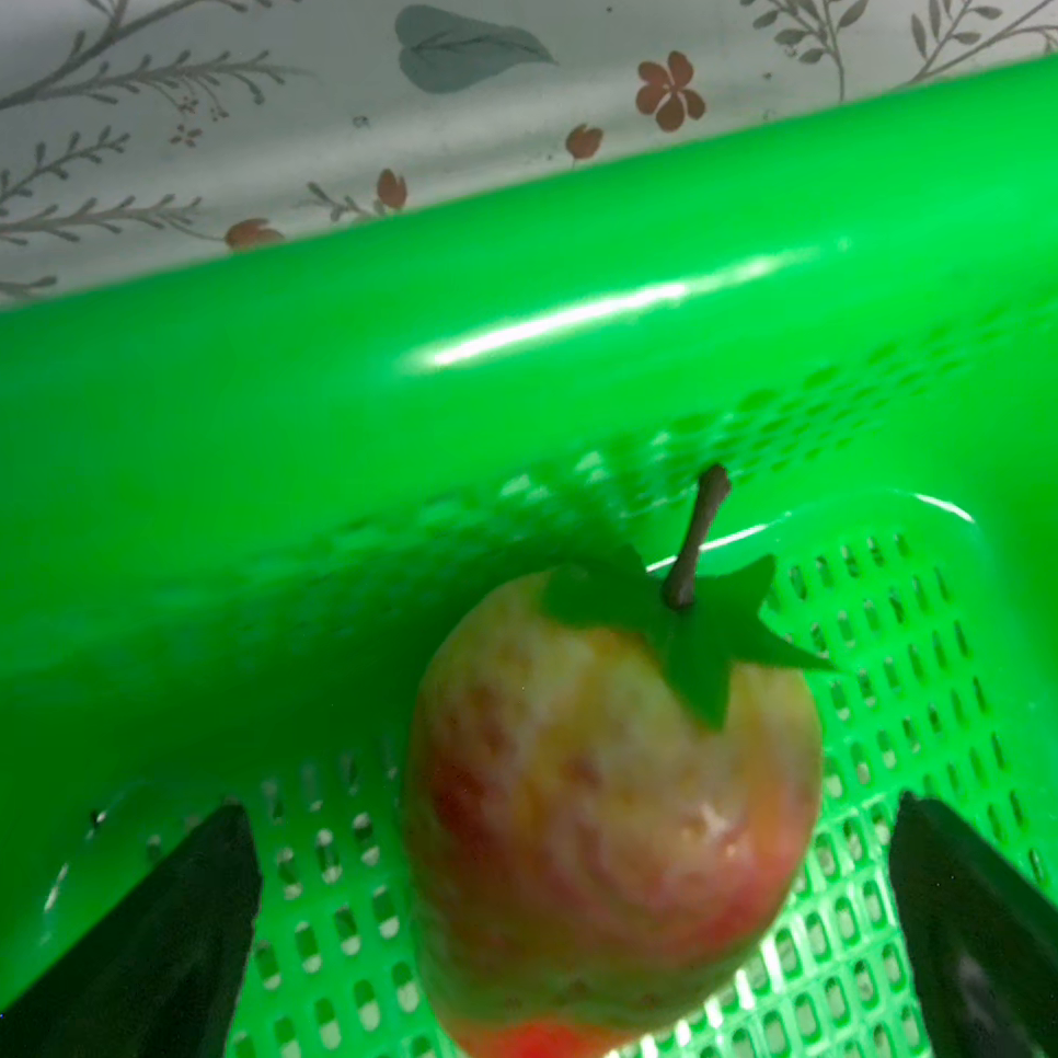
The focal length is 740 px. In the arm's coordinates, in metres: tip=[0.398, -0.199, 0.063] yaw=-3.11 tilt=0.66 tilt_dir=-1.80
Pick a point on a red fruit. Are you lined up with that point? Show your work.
Red fruit: at (606, 824)
Where the gripper would land, going straight down: (569, 849)
Offset right in the picture ≈ 0.002 m
Offset up in the picture ≈ 0.006 m
Picture right, in the arm's axes = (cos(yaw), sin(yaw)) = (cos(-3.11), sin(-3.11)) = (-1.000, -0.032)
Picture up, in the arm's axes = (-sin(yaw), cos(yaw)) = (0.032, -1.000)
Move = offset right · picture right + offset up · picture up = 0.002 · (-1.000, -0.032) + 0.006 · (0.032, -1.000) = (-0.002, -0.006) m
Goal = tip + move = (0.398, -0.199) + (-0.002, -0.006) = (0.396, -0.205) m
Length of the move = √((-0.002)² + (-0.006)²) = 0.006 m
Lined up (within 0.02 m)? 0.006 < 0.02, so yes
